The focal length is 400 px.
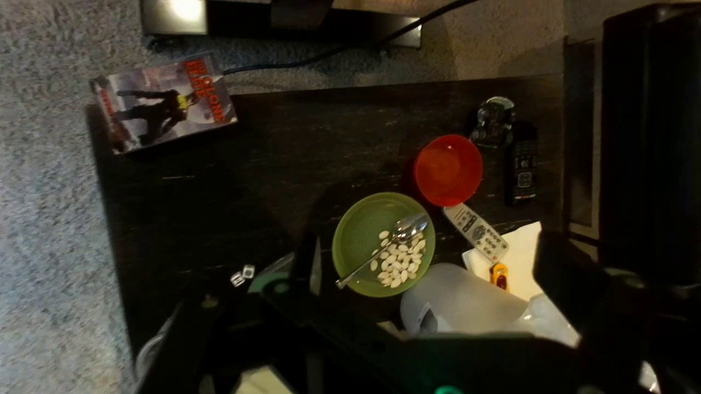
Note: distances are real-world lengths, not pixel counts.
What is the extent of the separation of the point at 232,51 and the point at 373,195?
0.59 metres

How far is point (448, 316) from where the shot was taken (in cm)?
55.7

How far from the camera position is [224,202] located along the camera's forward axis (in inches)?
25.39

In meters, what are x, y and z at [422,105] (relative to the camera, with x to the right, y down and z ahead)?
(0.117, -0.161, 0.683)

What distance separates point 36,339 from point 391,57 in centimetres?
114.6

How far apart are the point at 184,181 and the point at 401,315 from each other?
0.43 m

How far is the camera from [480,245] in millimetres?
721

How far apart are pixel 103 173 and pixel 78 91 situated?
51.4 centimetres

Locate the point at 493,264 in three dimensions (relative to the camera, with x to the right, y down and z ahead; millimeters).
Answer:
(258, 118, 739)

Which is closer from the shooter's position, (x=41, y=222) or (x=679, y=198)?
(x=679, y=198)

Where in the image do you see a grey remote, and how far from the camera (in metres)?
(476, 232), 0.717 metres

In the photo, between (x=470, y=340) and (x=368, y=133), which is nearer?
(x=470, y=340)

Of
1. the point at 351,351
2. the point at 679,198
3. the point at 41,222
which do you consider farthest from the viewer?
the point at 41,222

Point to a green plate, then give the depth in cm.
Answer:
[355, 236], 68.1 cm

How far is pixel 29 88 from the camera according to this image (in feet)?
3.09

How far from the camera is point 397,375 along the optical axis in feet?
0.24

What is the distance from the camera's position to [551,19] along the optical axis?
3.707 ft

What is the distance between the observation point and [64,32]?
945mm

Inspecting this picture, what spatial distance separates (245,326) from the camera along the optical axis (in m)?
0.11

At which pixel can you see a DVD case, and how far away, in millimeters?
[165,104], 600 millimeters
